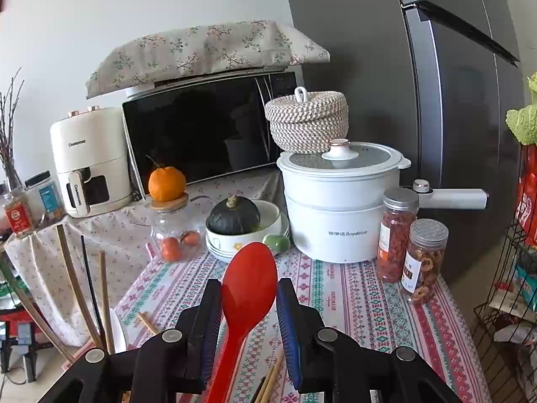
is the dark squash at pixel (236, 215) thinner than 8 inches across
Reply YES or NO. YES
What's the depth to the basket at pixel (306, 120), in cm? 43.0 centimetres
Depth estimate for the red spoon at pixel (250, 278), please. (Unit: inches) 4.7 inches
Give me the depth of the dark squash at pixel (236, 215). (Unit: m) 0.485 metres
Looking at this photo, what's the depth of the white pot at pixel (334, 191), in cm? 37.6 centimetres
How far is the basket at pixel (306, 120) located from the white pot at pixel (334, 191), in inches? 5.7 inches
